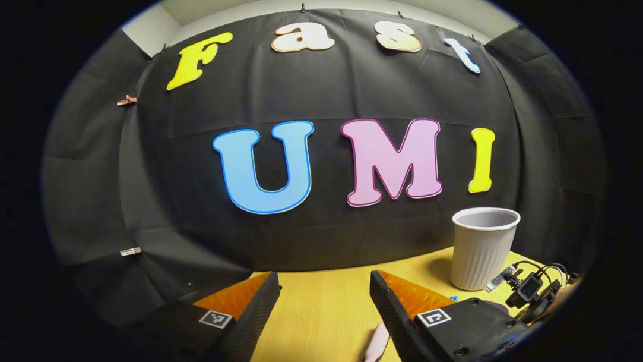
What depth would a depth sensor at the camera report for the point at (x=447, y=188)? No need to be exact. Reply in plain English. Measured from the camera, the point at (x=447, y=188) is 24 inches away.
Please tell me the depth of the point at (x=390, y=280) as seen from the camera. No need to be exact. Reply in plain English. The point at (x=390, y=280) appears at a camera distance of 4 inches.
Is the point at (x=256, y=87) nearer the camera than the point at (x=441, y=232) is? Yes.
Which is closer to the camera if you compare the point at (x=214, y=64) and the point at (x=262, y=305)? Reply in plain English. Out of the point at (x=214, y=64) and the point at (x=262, y=305), closest to the camera is the point at (x=262, y=305).
